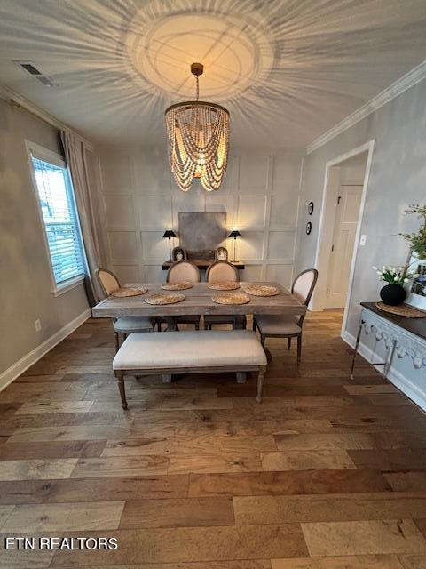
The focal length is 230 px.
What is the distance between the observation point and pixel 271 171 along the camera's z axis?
3.97 m

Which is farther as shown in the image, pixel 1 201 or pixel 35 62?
pixel 1 201

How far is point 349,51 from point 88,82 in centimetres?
205

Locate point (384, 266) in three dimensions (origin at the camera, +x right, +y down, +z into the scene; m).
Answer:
(1.57, -0.17, 2.12)

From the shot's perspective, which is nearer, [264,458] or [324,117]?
[264,458]

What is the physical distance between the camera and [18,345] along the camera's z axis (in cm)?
228

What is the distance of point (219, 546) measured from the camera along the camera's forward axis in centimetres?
107

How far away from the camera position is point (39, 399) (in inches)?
76.5

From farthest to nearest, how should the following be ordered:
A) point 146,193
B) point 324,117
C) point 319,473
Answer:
point 146,193 → point 324,117 → point 319,473

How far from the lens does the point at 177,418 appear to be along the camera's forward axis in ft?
5.80

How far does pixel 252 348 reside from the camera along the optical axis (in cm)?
184

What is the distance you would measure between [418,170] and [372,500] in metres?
2.35

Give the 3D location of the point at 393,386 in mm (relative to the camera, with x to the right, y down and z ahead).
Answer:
(1643, 925, 2109)

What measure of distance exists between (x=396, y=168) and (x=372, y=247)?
2.44 feet

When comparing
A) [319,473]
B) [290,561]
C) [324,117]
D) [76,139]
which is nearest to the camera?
[290,561]

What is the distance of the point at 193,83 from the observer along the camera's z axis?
1.98m

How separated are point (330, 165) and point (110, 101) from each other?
2.82 m

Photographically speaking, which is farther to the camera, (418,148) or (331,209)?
(331,209)

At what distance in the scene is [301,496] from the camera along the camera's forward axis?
4.16 ft

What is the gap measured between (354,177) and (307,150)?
39.4 inches

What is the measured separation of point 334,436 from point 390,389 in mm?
866

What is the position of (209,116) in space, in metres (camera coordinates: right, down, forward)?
(-0.02, -1.35, 1.86)

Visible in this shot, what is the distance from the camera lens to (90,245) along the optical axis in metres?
3.47
